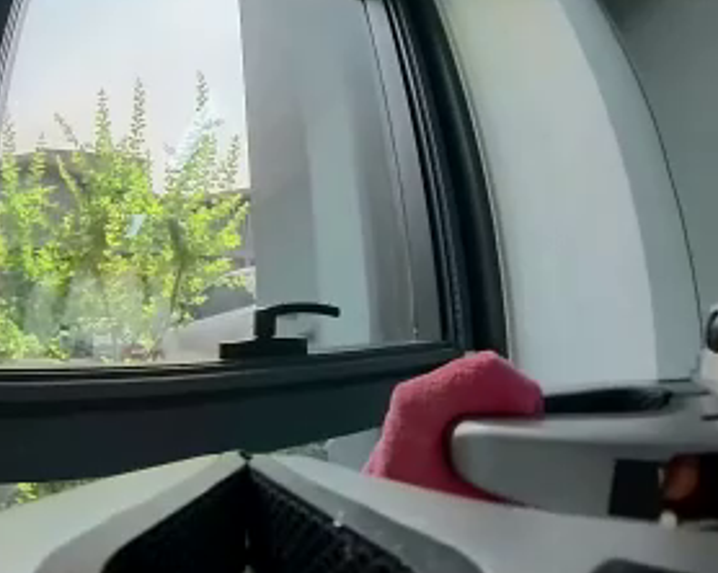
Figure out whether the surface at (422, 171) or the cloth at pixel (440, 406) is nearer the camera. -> cloth at pixel (440, 406)
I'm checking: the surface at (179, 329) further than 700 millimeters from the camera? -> no
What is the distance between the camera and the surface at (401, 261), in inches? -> 29.1
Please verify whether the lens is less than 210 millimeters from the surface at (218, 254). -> no
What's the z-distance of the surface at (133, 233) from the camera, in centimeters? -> 42.4
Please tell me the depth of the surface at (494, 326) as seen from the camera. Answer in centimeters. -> 65.5
